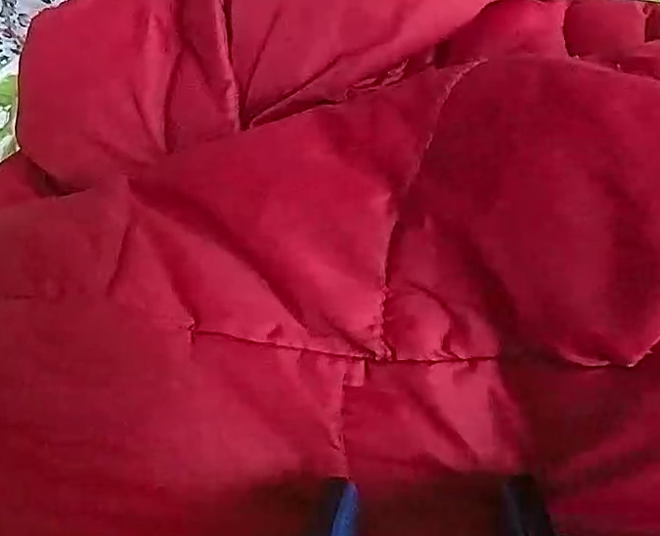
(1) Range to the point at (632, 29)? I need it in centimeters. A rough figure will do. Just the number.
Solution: 16
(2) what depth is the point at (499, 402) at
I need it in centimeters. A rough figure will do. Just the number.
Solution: 11
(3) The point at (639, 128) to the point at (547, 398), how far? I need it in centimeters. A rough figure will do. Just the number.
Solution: 5
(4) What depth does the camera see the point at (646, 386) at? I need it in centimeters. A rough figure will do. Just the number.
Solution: 9
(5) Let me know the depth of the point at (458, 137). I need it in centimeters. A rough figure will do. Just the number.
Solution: 12
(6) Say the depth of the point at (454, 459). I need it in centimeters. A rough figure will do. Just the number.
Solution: 11
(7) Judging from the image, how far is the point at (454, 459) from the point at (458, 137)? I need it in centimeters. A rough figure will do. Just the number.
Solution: 6
